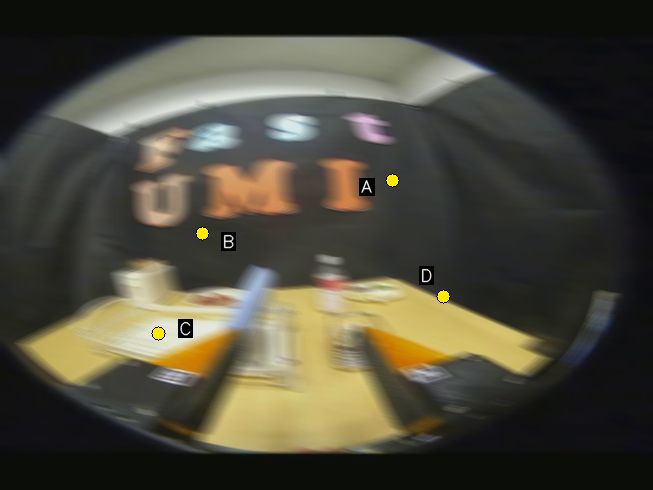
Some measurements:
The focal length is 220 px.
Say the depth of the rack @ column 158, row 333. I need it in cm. 37.8 centimetres.
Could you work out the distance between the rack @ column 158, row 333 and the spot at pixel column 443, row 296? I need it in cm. 111.4 centimetres.
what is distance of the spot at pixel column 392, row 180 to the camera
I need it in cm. 88.2 centimetres.
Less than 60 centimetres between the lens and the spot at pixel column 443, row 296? No.
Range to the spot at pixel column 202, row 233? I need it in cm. 77.4 centimetres.
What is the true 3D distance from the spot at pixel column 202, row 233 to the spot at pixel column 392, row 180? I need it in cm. 81.5 centimetres.
